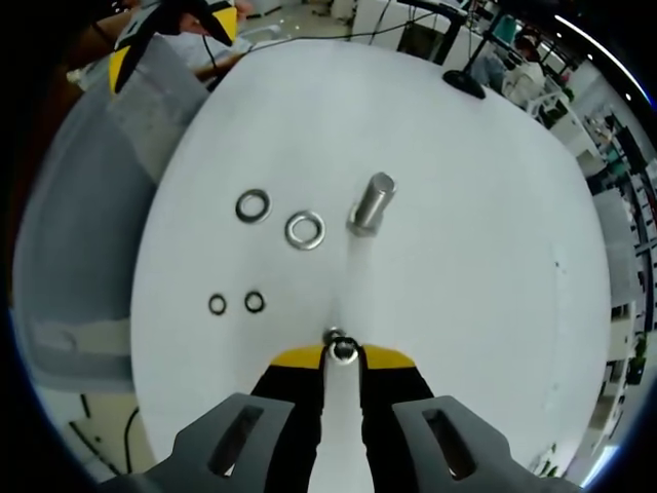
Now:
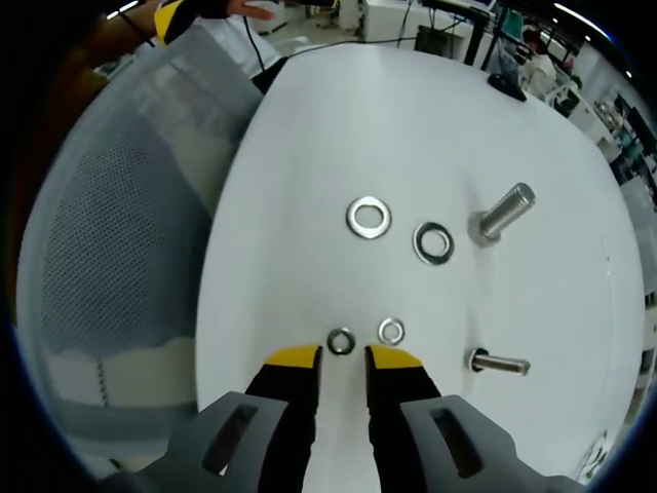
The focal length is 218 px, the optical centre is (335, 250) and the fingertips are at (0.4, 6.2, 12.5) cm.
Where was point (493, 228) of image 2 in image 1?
[368, 219]
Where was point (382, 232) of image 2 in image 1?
[262, 219]
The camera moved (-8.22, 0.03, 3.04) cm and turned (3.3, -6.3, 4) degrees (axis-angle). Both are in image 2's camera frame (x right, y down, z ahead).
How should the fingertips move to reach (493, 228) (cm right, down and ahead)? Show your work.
Match in image 1: (368, 219)
Lens distortion: too large to triangulate
Estimated depth: about 13.8 cm
Right of the camera: about 12.3 cm
Down from the camera: about -1.8 cm
From the fingertips = (right, down, depth) - fingertips = (12.3, -1.8, 13.8) - (0.4, 6.2, 12.5) = (11.9, -8.0, 1.3) cm
Between the fingers? no
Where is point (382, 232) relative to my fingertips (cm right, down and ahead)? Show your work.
Match in image 1: (262, 219)
Lens distortion: small
Corrected for the turn = (262, 219) rotated by (-3.3, 6.3, -4) degrees = (287, 237)
Shift in x = 287 - 382 = -95 px
Pixels from centre = 287 - 335 = -48 px
Depth = (focal length * move right - pixels from centre * move ahead) / shift = (218 * (-8.22) - (-48) * 3.04) / (-95) = (-1791.96 - (-145.92)) / (-95) = -1646.04 / (-95) = 17.3 cm
Right of the camera = (x - centre x) * depth / focal length = (382 - 335) * 17.3 / 218 = 3.7 cm
Down from the camera = (y - centre y) * depth / focal length = (232 - 250) * 17.3 / 218 = -1.4 cm
From the fingertips = (right, down, depth) - fingertips = (3.7, -1.4, 17.3) - (0.4, 6.2, 12.5) = (3.3, -7.6, 4.8) cm
Between the fingers? no
